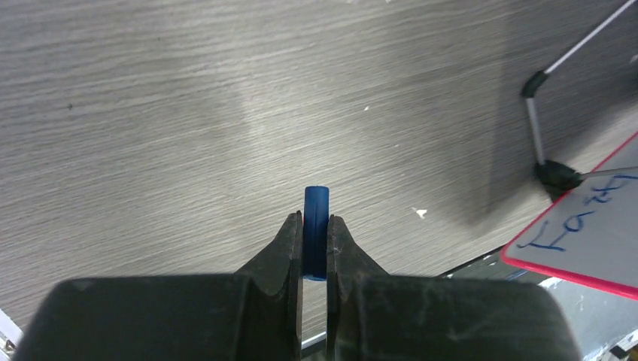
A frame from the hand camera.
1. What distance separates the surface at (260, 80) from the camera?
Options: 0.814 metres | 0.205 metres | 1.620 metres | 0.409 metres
0.205 metres
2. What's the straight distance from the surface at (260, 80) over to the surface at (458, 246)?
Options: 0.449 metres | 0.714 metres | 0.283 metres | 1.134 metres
0.283 metres
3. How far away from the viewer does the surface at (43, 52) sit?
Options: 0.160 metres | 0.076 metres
0.160 metres
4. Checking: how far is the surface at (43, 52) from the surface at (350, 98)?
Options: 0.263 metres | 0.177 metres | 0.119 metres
0.177 metres
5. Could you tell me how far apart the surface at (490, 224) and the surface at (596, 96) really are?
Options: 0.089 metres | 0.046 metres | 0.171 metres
0.171 metres
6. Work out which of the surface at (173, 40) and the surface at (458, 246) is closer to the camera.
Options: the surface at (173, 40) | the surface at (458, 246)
the surface at (173, 40)
